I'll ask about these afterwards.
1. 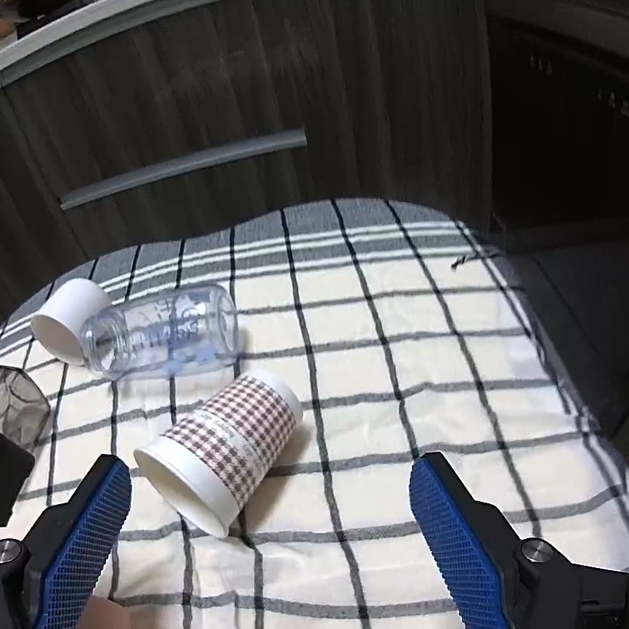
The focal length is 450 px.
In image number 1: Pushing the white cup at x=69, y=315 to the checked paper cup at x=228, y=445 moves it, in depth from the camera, closer
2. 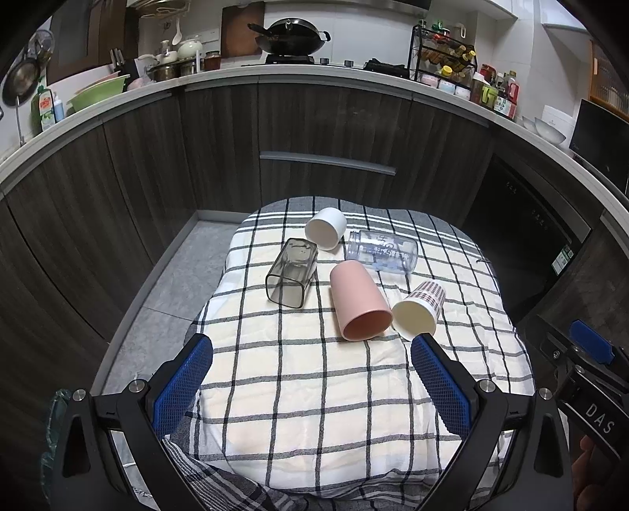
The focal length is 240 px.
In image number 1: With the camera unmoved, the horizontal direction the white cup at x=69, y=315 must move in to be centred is right.
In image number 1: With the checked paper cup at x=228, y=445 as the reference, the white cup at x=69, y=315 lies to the left in the picture.
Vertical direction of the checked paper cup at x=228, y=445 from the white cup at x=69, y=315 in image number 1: down
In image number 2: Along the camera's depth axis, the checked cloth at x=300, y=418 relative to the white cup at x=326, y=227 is closer.
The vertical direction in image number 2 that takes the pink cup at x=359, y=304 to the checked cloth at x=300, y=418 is down.
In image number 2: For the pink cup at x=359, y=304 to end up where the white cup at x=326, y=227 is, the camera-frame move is 3.4 cm left, 11.8 cm up and 12.8 cm forward.
